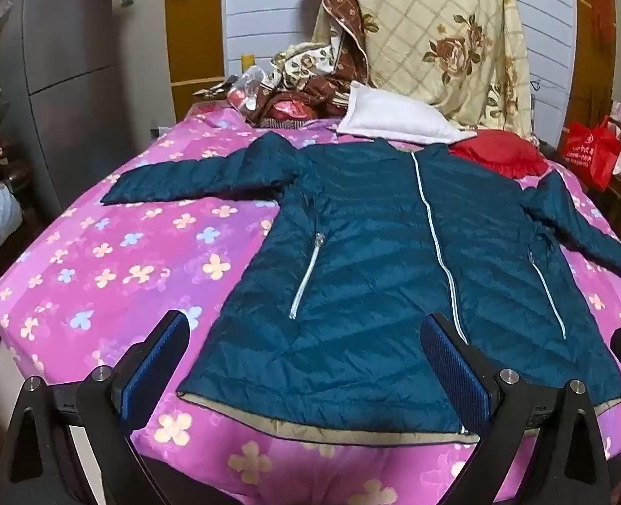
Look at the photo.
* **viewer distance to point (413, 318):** 279 millimetres
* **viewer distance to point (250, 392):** 224 millimetres
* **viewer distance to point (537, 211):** 408 millimetres
